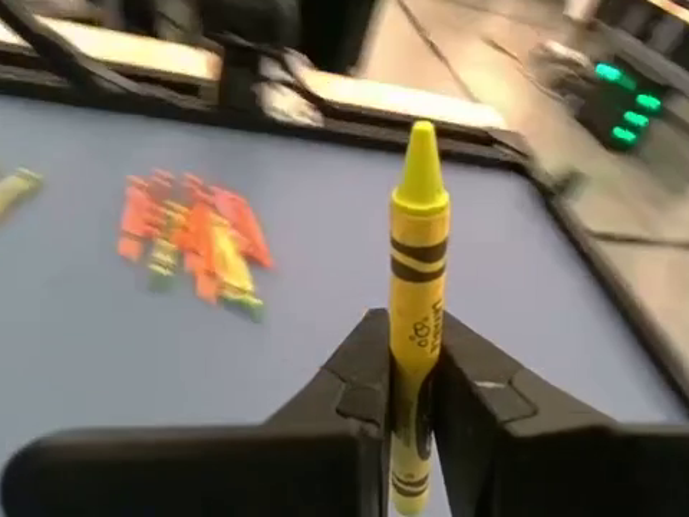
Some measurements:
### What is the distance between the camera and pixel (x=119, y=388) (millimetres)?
Estimated at 273 mm.

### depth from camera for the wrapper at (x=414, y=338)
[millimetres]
Somewhere near 78 mm.

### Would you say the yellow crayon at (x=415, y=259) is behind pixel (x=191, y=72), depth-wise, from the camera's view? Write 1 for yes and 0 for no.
0

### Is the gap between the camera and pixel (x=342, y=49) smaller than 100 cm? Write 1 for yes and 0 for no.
0

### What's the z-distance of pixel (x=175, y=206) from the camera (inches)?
Pixel (x=175, y=206) sits about 15.3 in away.

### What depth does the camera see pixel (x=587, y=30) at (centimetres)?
I'd estimate 363.4 cm.

